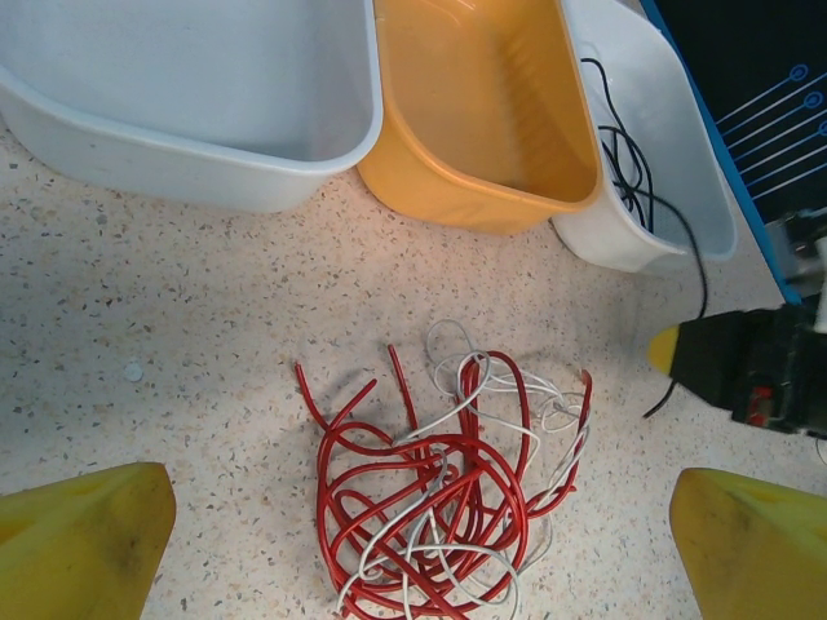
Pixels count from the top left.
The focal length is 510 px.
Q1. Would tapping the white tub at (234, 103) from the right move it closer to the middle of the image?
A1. no

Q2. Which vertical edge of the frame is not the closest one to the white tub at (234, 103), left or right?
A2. right

